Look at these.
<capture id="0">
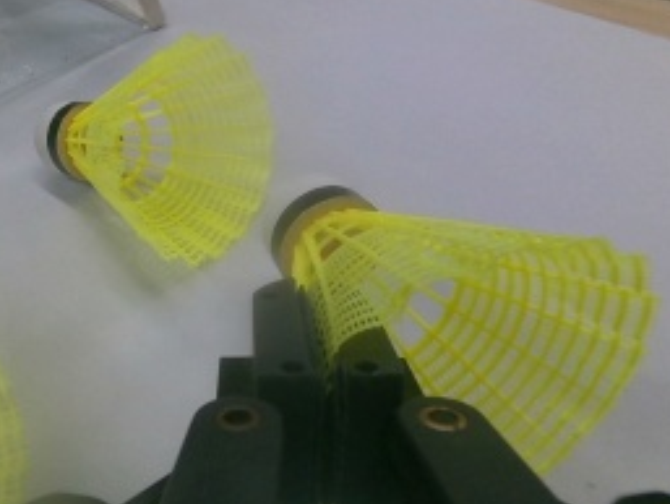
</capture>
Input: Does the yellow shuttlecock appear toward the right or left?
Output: left
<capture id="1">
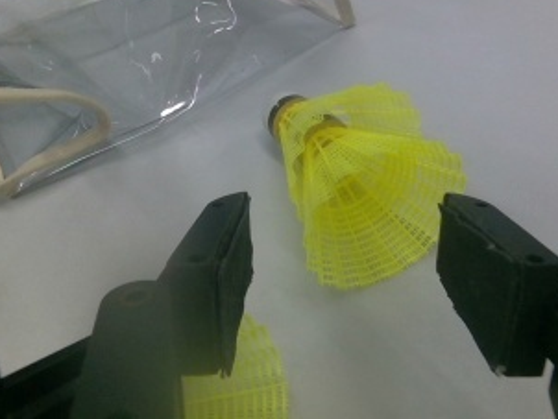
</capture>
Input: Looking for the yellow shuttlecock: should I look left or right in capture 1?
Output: right
